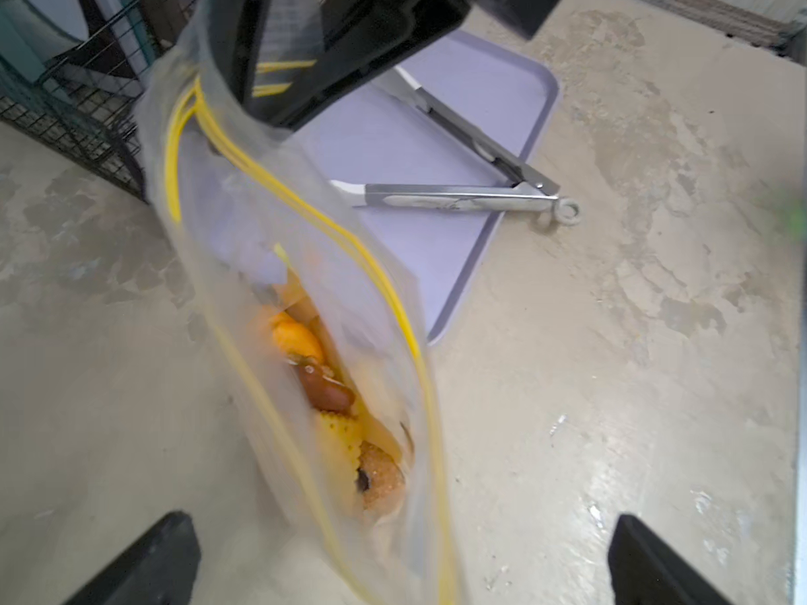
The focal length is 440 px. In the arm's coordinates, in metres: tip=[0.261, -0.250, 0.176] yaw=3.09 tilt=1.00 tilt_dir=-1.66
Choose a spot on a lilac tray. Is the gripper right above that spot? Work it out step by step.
Lilac tray: pixel (370, 141)
Spot straight below the gripper: (388, 556)
Gap right in the picture ≈ -0.020 m
Gap up in the picture ≈ 0.274 m
Picture right, in the arm's axes = (cos(yaw), sin(yaw)) = (cos(3.09), sin(3.09)) = (-0.999, 0.052)
Picture up, in the arm's axes = (-sin(yaw), cos(yaw)) = (-0.052, -0.999)
Move = gap right × picture right + gap up × picture up = -0.020 × (-0.999, 0.052) + 0.274 × (-0.052, -0.999) = (0.006, -0.275) m
Target = tip + move = (0.261, -0.250) + (0.006, -0.275) = (0.267, -0.525) m
Length of the move = √(0.006² + (-0.275)²) = 0.275 m
Lined up (within 0.02 m)? 0.275 ≥ 0.02, so no
